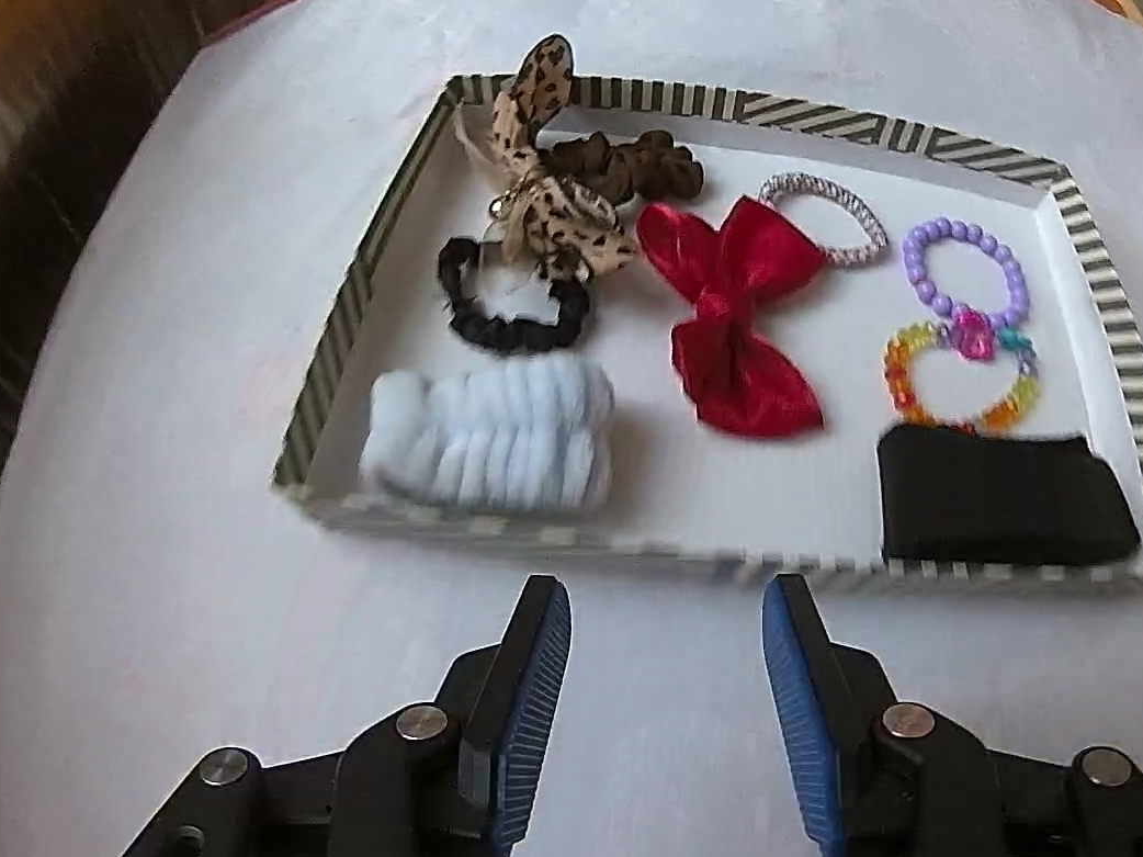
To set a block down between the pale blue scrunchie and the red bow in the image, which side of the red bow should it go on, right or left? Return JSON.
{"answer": "left"}
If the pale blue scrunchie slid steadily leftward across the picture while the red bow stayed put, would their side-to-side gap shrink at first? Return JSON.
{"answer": "no"}
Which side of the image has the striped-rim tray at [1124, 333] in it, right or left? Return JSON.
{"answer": "right"}
